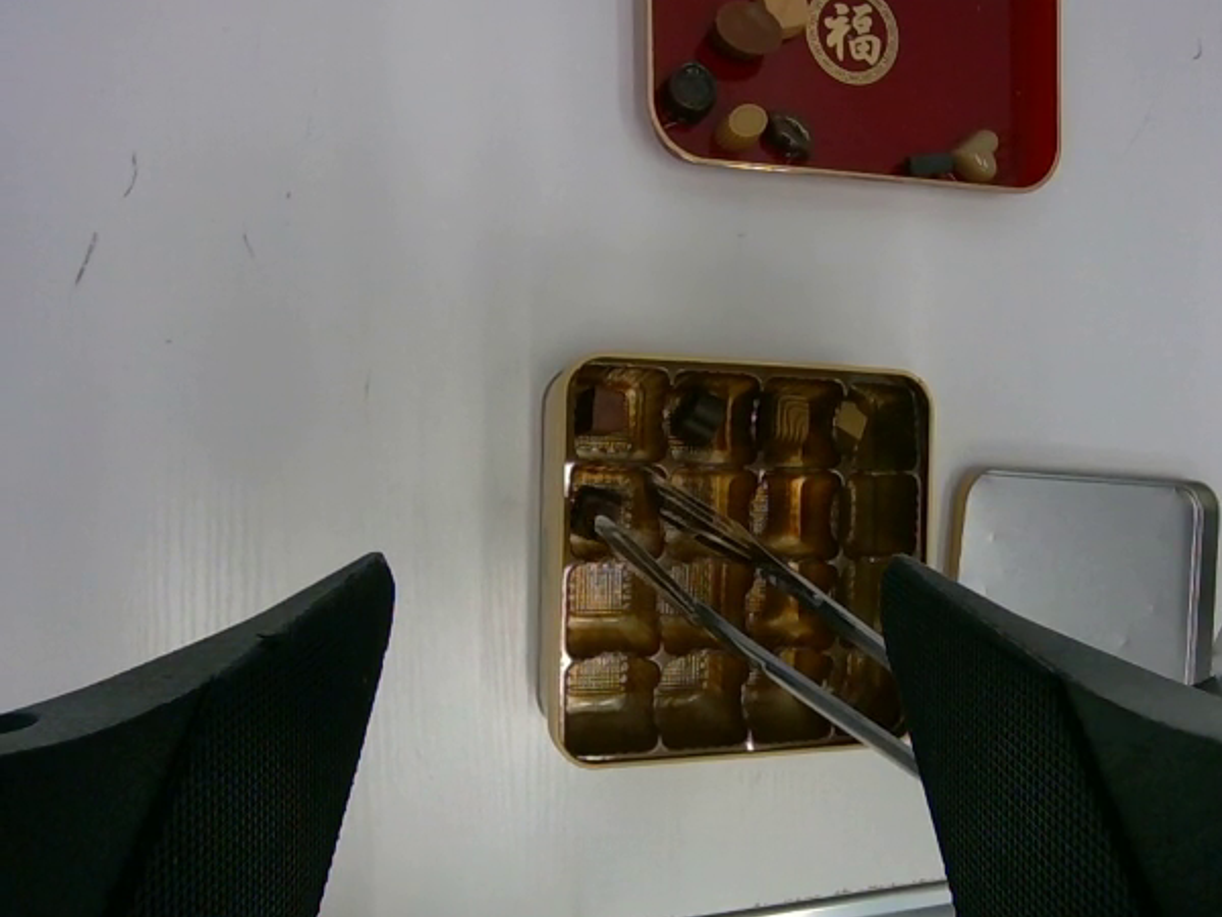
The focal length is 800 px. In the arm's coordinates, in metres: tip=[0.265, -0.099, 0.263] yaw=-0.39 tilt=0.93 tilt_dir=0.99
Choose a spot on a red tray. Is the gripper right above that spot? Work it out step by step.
Red tray: pixel (917, 78)
Going straight down, the gripper lands at: (513, 530)
Gap right in the image ≈ 0.217 m
Gap up in the image ≈ 0.247 m
Image right, in the arm's axes = (cos(yaw), sin(yaw)) = (cos(-0.39), sin(-0.39)) = (0.925, -0.380)
Image up, in the arm's axes = (-sin(yaw), cos(yaw)) = (0.380, 0.925)
Move = gap right × image right + gap up × image up = 0.217 × (0.925, -0.380) + 0.247 × (0.380, 0.925) = (0.295, 0.146) m
Goal = tip + move = (0.265, -0.099) + (0.295, 0.146) = (0.560, 0.047) m
Distance to move = √(0.295² + 0.146²) = 0.329 m
Lined up (within 0.02 m)? 0.329 ≥ 0.02, so no
